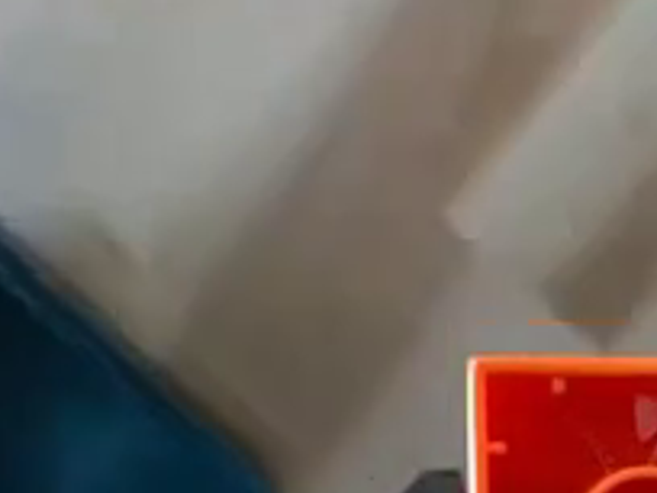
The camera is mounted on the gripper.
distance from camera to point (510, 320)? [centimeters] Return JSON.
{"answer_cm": 21.2}
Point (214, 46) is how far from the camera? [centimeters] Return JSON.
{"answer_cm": 23.4}
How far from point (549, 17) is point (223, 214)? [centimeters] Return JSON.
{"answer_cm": 7.9}
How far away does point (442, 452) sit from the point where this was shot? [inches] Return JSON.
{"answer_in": 8.4}
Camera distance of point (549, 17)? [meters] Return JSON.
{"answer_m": 0.215}
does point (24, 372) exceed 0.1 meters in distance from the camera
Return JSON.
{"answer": true}
